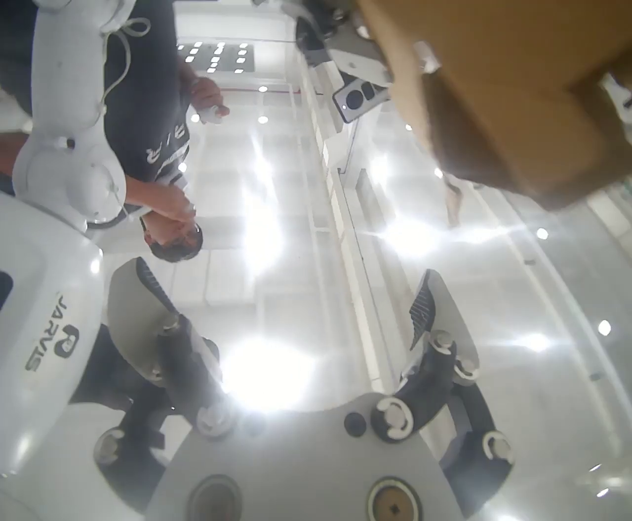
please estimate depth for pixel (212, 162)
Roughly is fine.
6.2m
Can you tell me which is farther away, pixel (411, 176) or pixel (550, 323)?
pixel (411, 176)
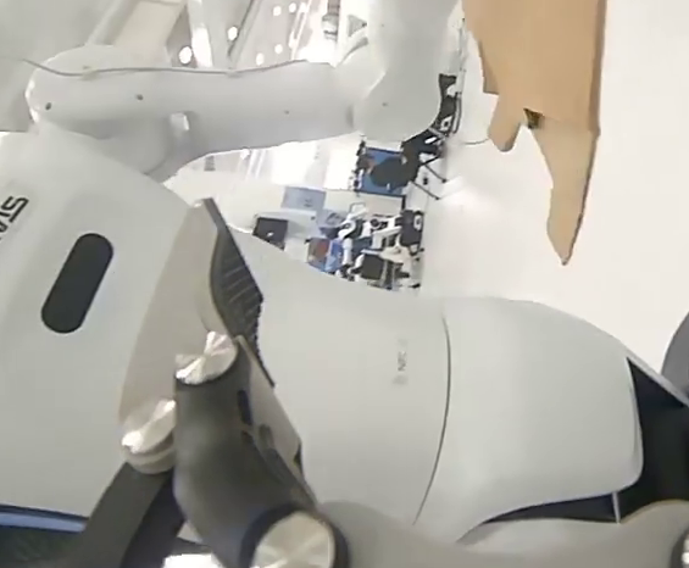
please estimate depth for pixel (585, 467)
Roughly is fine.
0.5m
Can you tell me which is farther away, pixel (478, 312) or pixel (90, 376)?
pixel (478, 312)
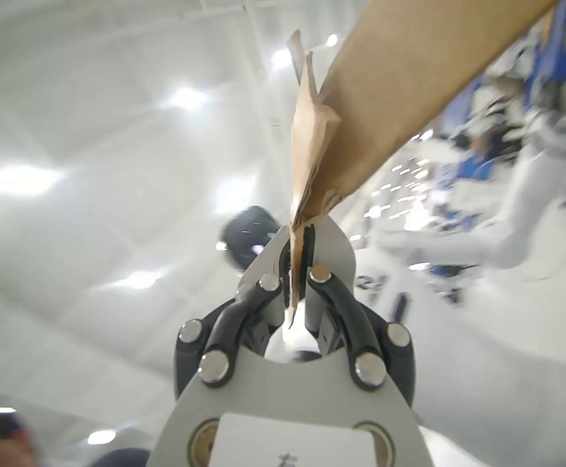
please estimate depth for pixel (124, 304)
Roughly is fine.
3.6m
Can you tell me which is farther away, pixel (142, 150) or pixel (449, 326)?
pixel (142, 150)
